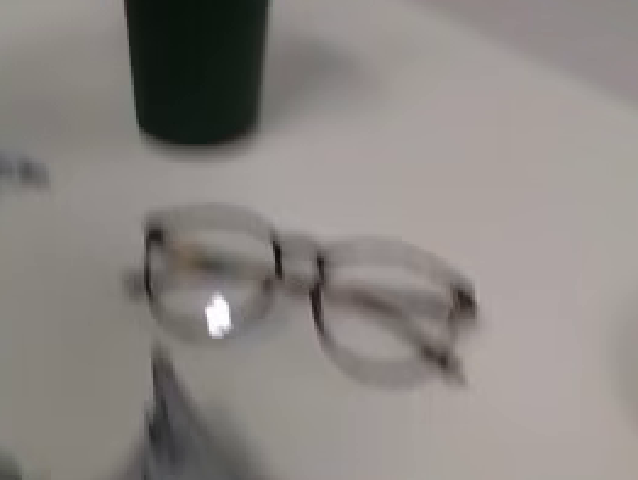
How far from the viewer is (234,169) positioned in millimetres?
458

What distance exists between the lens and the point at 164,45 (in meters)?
0.429

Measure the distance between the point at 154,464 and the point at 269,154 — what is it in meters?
0.227

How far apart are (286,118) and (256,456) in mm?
249

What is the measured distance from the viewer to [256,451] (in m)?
0.301

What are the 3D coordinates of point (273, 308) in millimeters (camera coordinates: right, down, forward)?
(-17, 26, 366)

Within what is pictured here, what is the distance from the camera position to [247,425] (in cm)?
31.1

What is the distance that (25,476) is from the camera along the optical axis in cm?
28.2

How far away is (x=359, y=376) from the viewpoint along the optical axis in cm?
33.7

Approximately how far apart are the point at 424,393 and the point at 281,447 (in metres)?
0.056

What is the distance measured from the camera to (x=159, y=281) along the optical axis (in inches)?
14.72

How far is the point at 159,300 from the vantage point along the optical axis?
0.363 m

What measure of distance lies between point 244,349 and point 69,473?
0.084 metres

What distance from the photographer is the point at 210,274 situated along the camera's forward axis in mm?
381

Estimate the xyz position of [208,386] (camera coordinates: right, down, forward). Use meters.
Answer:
(-0.038, 0.050, 0.327)

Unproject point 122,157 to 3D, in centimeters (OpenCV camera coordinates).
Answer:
(-9.4, -4.0, 46.0)
